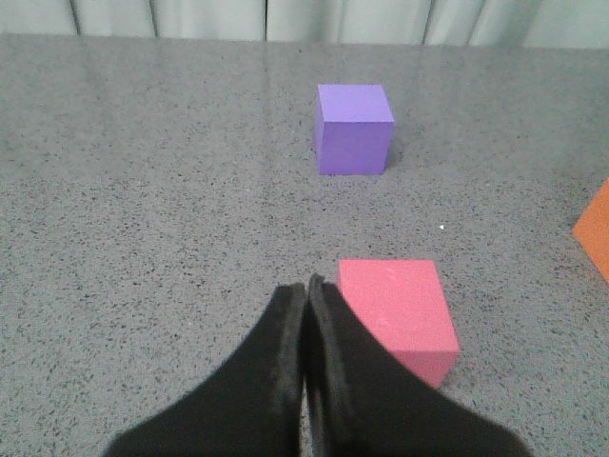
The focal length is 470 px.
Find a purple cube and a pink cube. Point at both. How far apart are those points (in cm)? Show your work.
Purple cube: pixel (354, 121), depth ≈ 39.3 cm
Pink cube: pixel (396, 297), depth ≈ 26.8 cm
Offset across the image ≈ 12.5 cm
Depth offset = 39.3 - 26.8 = 12.5 cm
Total distance = sqrt(offset across the image^2 + depth offset^2) = sqrt(12.5^2 + 12.5^2) = 17.7 cm
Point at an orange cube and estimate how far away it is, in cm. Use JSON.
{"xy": [591, 230], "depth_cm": 37.6}
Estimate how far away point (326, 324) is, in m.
0.096
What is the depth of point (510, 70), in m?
0.595
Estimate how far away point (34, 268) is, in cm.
34.2
